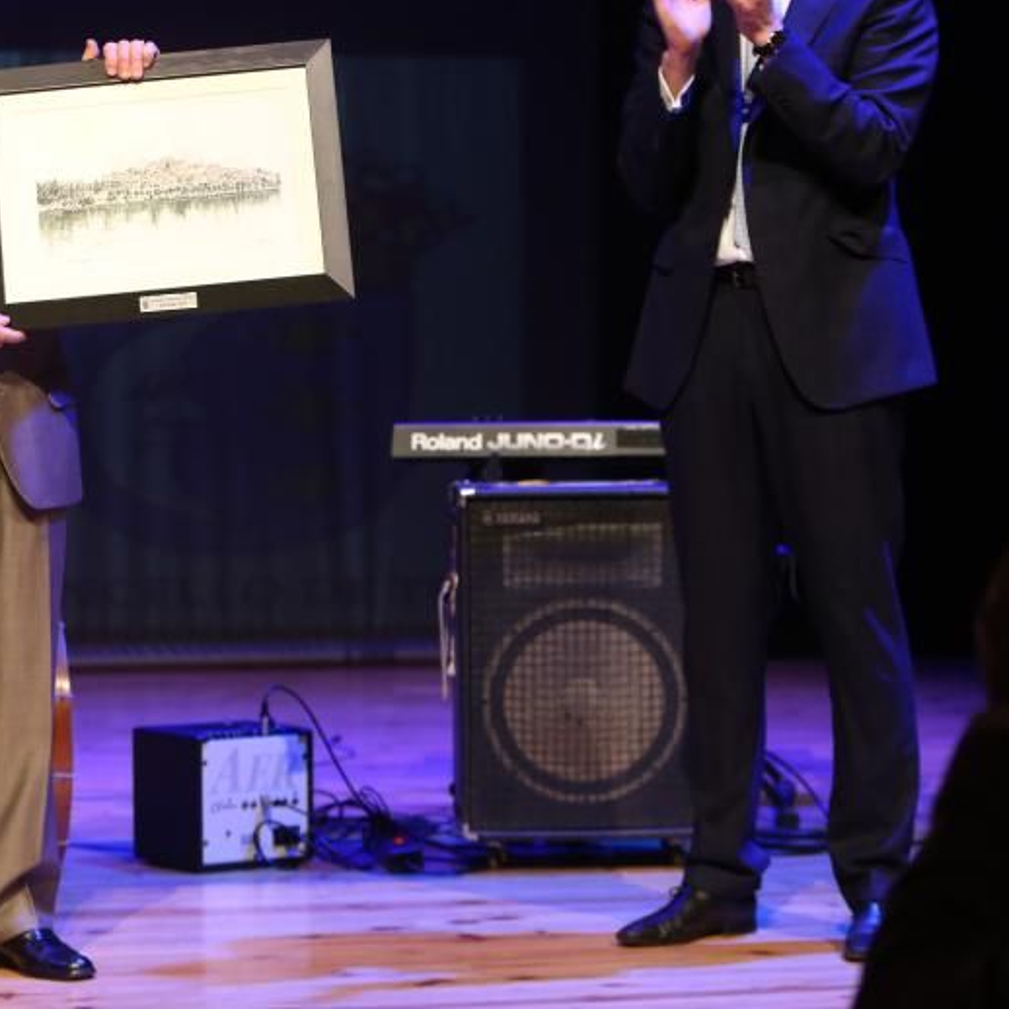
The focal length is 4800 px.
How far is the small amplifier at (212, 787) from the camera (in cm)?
872.7
